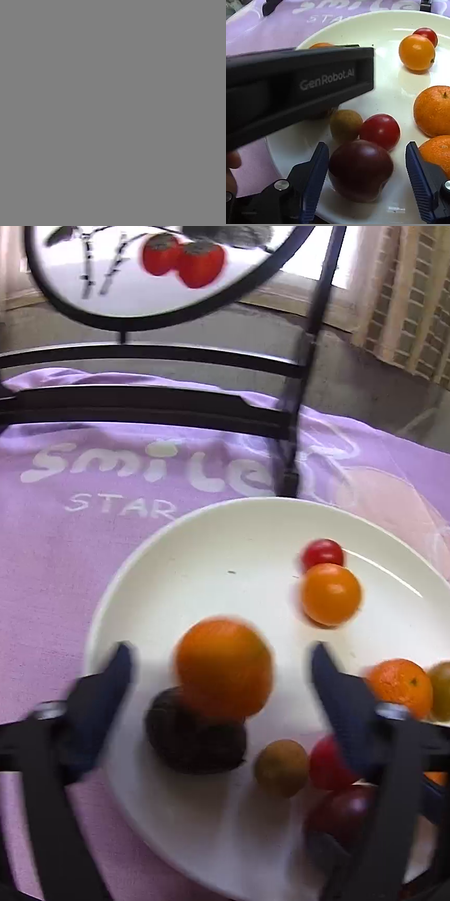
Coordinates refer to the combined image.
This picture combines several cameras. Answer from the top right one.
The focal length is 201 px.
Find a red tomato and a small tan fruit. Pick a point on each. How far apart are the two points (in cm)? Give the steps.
Red tomato: at (379, 131), depth: about 14.1 cm
Small tan fruit: at (345, 125), depth: about 15.1 cm
Difference across the image: about 2.6 cm
Depth difference = 15.1 - 14.1 = 1.0 cm
Total distance = sqrt(difference across the image^2 + depth difference^2) = sqrt(2.6^2 + 1.0^2) = 2.8 cm
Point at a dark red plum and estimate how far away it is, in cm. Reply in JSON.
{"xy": [360, 169], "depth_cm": 10.4}
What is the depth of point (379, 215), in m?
0.12
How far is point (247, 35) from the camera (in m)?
0.32
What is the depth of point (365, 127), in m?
0.15
